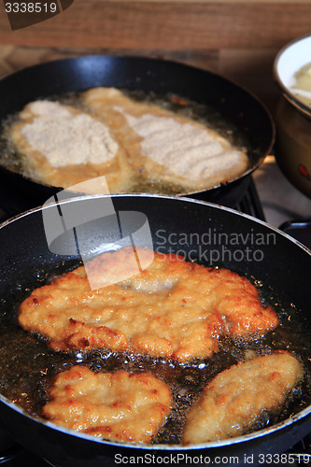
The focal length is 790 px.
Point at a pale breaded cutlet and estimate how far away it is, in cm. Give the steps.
Pixel: (146, 306)
Opposite edges: (19, 308), (271, 308)
Apparent size = 271 − 19 = 252 px
Physical size ≈ 18.0 cm
Distance = focal length × physical size ÷ apparent size = 790 × 18.0 ÷ 252 = 56.4 cm
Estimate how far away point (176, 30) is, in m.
0.795
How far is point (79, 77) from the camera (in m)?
0.801
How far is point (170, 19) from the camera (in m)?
0.787
